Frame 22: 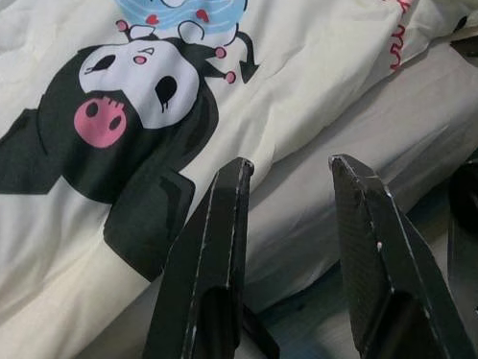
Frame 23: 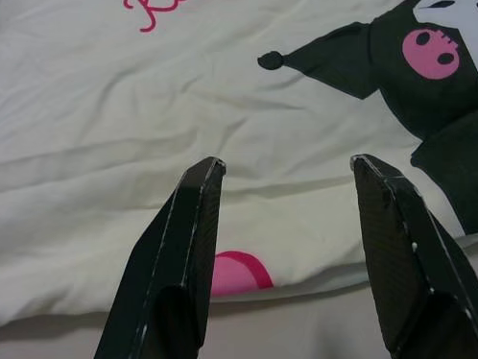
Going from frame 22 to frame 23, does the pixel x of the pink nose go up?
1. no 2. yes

2

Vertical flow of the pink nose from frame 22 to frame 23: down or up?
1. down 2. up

2

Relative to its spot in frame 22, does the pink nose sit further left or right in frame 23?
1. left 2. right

2

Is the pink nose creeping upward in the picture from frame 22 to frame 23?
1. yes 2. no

1

